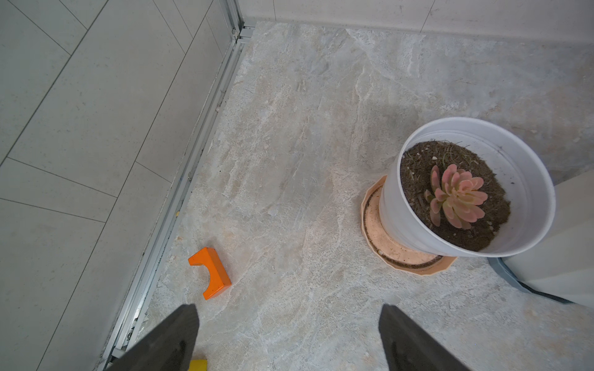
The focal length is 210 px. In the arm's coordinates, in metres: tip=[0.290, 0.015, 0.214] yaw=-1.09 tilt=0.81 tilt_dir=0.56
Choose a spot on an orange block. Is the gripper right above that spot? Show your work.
Orange block: pixel (205, 258)
Where the gripper would land: (301, 284)
Error right in the image: about -0.130 m
Error up in the image: about 0.033 m
Image right, in the arm's axes = (cos(yaw), sin(yaw)) = (cos(-1.09), sin(-1.09)) = (0.462, -0.887)
Image up, in the arm's axes = (-sin(yaw), cos(yaw)) = (0.887, 0.462)
Move = error right * image right + error up * image up = -0.130 * (0.462, -0.887) + 0.033 * (0.887, 0.462) = (-0.031, 0.131) m
Target = tip + move = (0.290, 0.015) + (-0.031, 0.131) = (0.259, 0.146) m
Distance to move = sqrt((-0.031)^2 + 0.131^2) = 0.135 m
Lined up (within 0.02 m)? 0.135 >= 0.02, so no
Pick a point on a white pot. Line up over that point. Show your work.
White pot: pixel (514, 163)
Where the gripper would land: (301, 284)
Error right in the image: about 0.218 m
Error up in the image: about 0.112 m
Image right, in the arm's axes = (cos(yaw), sin(yaw)) = (cos(-1.09), sin(-1.09)) = (0.462, -0.887)
Image up, in the arm's axes = (-sin(yaw), cos(yaw)) = (0.887, 0.462)
Move = error right * image right + error up * image up = 0.218 * (0.462, -0.887) + 0.112 * (0.887, 0.462) = (0.200, -0.142) m
Target = tip + move = (0.290, 0.015) + (0.200, -0.142) = (0.490, -0.127) m
Distance to move = sqrt(0.200^2 + (-0.142)^2) = 0.245 m
Lined up already (within 0.02 m)? 0.245 >= 0.02, so no
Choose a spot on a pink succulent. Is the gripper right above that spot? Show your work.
Pink succulent: pixel (458, 197)
Where the gripper would land: (301, 284)
Error right in the image: about 0.162 m
Error up in the image: about 0.081 m
Image right, in the arm's axes = (cos(yaw), sin(yaw)) = (cos(-1.09), sin(-1.09)) = (0.462, -0.887)
Image up, in the arm's axes = (-sin(yaw), cos(yaw)) = (0.887, 0.462)
Move = error right * image right + error up * image up = 0.162 * (0.462, -0.887) + 0.081 * (0.887, 0.462) = (0.147, -0.106) m
Target = tip + move = (0.290, 0.015) + (0.147, -0.106) = (0.437, -0.091) m
Distance to move = sqrt(0.147^2 + (-0.106)^2) = 0.181 m
Lined up (within 0.02 m)? 0.181 >= 0.02, so no
